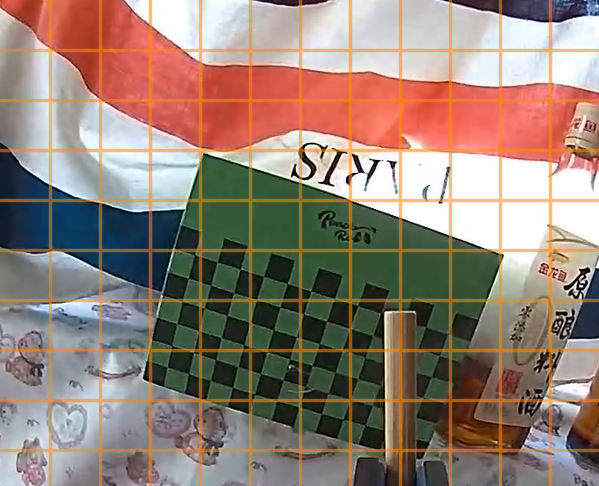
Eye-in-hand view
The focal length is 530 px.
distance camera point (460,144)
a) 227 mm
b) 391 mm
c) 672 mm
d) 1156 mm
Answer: b
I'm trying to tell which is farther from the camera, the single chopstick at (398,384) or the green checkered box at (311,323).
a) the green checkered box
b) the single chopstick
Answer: a
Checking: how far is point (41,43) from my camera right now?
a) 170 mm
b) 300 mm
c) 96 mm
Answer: b
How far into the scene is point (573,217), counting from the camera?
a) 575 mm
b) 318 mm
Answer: b
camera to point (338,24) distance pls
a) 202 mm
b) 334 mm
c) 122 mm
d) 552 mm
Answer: b
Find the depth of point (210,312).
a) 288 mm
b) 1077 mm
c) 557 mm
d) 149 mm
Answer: a
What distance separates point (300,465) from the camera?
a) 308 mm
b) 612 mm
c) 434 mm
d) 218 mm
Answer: a
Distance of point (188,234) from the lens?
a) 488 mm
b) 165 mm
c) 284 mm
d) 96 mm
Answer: c
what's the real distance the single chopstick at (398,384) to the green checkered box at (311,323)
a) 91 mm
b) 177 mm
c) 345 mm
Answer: b
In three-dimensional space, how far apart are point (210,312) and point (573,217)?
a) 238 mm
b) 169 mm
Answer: a
